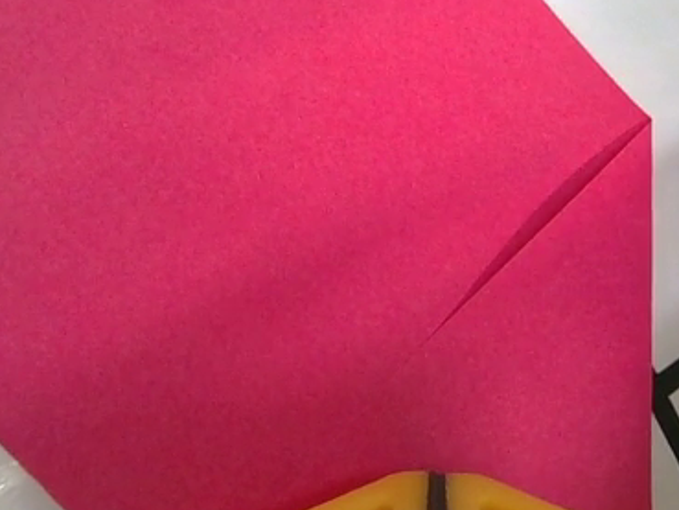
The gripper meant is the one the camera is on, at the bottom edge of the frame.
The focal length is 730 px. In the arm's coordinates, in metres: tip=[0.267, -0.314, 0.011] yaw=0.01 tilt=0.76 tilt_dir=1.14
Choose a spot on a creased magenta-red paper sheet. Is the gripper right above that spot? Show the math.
Creased magenta-red paper sheet: pixel (243, 192)
Spot straight below the gripper: (429, 505)
Error right in the image ~ -0.027 m
Error up in the image ~ 0.039 m
Image right, in the arm's axes = (cos(yaw), sin(yaw)) = (cos(0.01), sin(0.01)) = (1.000, 0.010)
Image up, in the arm's axes = (-sin(yaw), cos(yaw)) = (-0.010, 1.000)
Move = error right * image right + error up * image up = -0.027 * (1.000, 0.010) + 0.039 * (-0.010, 1.000) = (-0.027, 0.039) m
Target = tip + move = (0.267, -0.314) + (-0.027, 0.039) = (0.240, -0.275) m
Distance to move = sqrt((-0.027)**2 + 0.039**2) = 0.047 m
Lined up (within 0.02 m)? 0.047 >= 0.02, so no
